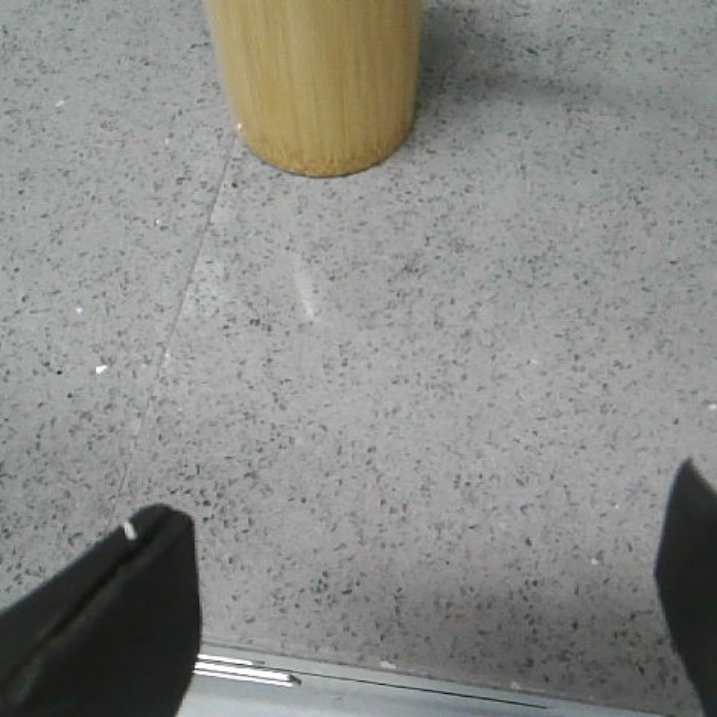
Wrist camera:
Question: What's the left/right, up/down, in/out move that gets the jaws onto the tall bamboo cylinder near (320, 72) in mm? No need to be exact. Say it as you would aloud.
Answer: left thirty-six millimetres, up sixty-nine millimetres, forward one hundred eighty-four millimetres

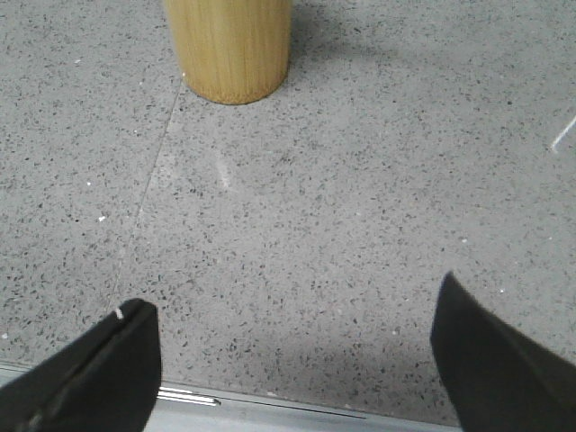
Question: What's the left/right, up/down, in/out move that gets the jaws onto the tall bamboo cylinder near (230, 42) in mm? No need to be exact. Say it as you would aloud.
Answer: left thirty-seven millimetres, up sixty-nine millimetres, forward one hundred eighty-three millimetres

